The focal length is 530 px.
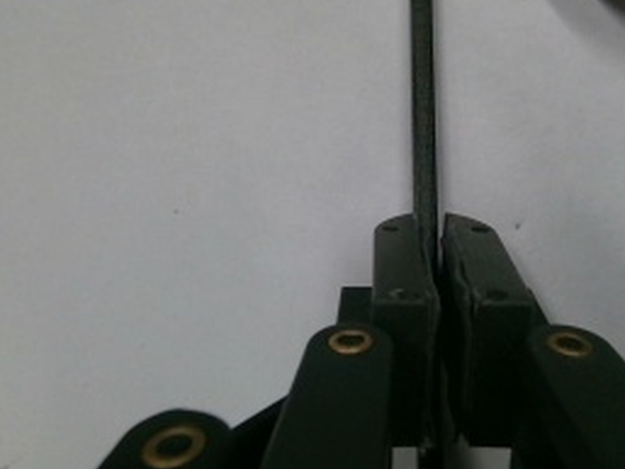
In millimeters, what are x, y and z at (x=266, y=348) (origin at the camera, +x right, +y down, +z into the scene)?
(-9, 24, 112)

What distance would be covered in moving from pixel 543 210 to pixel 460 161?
0.021 meters

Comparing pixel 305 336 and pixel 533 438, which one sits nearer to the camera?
pixel 533 438

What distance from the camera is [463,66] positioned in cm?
12.8

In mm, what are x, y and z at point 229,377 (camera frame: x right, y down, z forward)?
(-16, 29, 111)

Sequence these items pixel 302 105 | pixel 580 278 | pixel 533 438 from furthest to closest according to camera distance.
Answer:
pixel 302 105
pixel 580 278
pixel 533 438

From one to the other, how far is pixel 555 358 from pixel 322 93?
9.0 cm

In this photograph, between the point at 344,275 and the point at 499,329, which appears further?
the point at 344,275

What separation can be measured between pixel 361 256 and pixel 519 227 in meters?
0.035

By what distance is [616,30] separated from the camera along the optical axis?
124 millimetres

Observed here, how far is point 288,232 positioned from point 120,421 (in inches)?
2.01

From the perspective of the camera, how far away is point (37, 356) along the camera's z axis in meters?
0.121

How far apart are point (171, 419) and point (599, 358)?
5.1 cm

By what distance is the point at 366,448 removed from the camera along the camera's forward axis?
0.051 meters

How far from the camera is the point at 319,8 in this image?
0.465 ft

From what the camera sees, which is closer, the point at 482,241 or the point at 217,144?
the point at 482,241

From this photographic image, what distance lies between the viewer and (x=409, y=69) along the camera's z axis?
0.130m

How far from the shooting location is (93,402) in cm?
11.5

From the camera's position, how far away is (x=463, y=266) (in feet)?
0.260

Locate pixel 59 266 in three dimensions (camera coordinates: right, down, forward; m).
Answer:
(-0.057, 0.007, 0.128)

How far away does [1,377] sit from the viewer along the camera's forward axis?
121mm

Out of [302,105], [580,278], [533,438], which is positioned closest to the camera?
[533,438]

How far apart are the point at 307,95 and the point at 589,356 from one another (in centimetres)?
9.3
